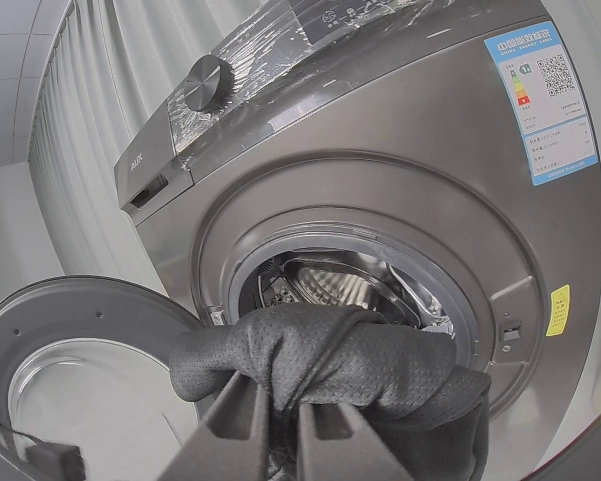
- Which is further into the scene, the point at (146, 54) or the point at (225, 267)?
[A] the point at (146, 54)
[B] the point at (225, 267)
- [A]
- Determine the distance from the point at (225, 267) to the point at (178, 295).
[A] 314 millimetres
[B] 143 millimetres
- [B]
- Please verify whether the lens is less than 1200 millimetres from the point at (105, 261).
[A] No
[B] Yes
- [A]
